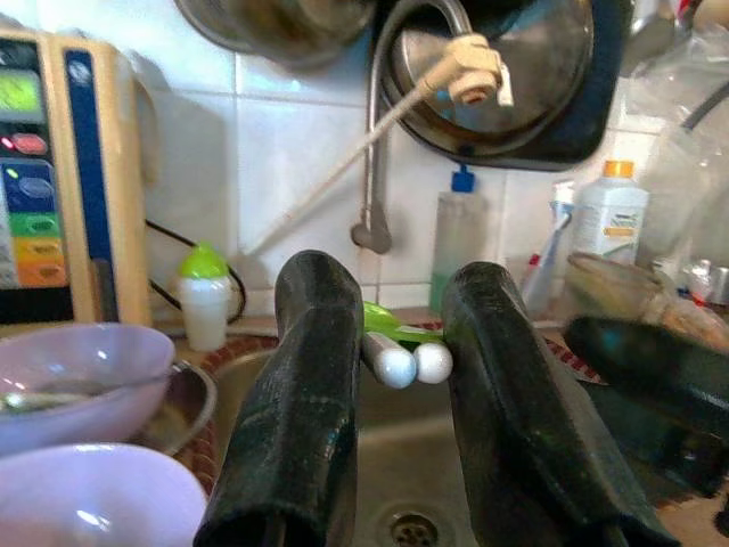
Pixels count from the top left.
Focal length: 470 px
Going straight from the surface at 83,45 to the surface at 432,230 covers 44.7 centimeters.
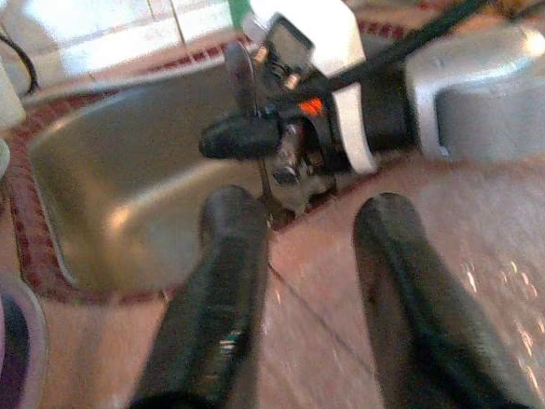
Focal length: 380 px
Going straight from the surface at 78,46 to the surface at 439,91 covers 42.9 centimeters.
